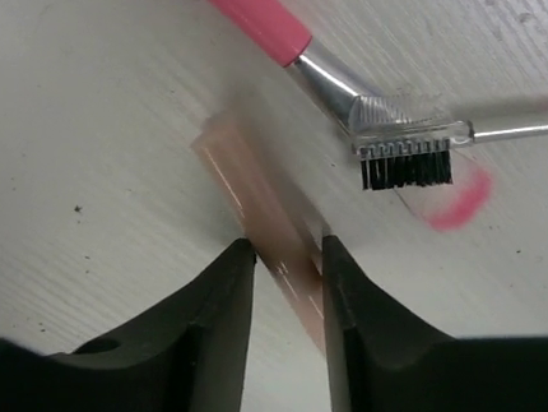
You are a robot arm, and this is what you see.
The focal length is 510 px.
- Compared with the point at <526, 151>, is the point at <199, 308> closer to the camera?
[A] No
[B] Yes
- B
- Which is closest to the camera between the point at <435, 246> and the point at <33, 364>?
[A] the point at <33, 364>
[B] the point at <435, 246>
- A
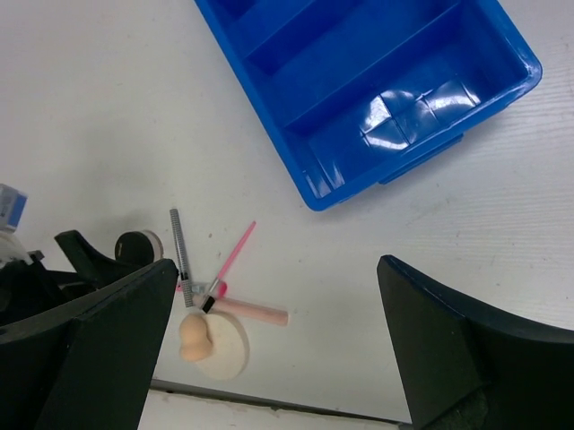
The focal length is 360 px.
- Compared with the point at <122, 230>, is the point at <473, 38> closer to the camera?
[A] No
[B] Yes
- B
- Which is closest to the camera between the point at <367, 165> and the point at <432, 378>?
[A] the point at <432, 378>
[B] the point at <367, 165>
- A
